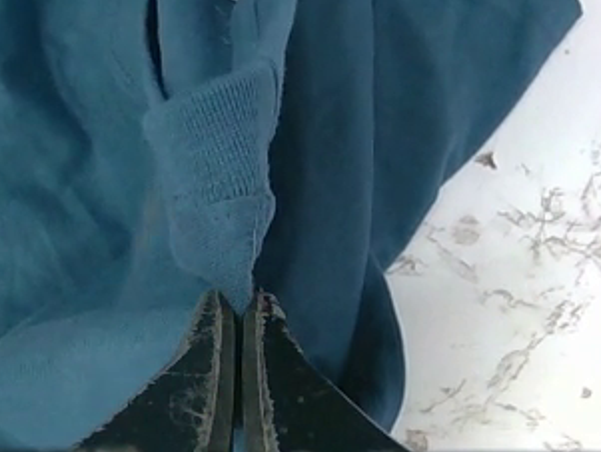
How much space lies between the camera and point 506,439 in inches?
14.34

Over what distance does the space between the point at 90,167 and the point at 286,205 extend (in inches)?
2.89

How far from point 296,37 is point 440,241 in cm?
11.3

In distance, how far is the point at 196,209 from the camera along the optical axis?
0.475 feet

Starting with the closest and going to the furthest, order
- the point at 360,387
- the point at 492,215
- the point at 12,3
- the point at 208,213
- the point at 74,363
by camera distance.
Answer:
the point at 208,213
the point at 74,363
the point at 12,3
the point at 360,387
the point at 492,215

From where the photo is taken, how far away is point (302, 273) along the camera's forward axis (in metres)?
0.29

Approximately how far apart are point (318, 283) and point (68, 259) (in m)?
0.09

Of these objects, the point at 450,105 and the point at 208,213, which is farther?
the point at 450,105

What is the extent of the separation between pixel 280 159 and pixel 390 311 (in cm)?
7.4

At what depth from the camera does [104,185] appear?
26.7cm

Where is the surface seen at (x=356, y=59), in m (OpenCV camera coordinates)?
(0.021, -0.065, 0.303)

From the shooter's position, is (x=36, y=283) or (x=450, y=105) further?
(x=450, y=105)

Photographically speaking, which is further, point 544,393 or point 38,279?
point 544,393

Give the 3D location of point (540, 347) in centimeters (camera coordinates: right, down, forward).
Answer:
(10.8, 5.5, 36.2)

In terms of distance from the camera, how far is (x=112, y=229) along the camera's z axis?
26.7 cm

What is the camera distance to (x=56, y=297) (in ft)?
0.87

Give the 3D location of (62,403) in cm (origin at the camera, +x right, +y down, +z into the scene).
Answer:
(-6.4, 4.8, 20.9)

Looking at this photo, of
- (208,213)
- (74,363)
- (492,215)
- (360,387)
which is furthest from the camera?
(492,215)

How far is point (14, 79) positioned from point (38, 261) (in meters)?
0.06

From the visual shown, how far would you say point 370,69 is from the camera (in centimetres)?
30.6

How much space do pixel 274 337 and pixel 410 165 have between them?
0.695 feet

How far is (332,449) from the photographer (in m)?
0.08

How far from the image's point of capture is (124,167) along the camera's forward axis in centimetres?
26.4
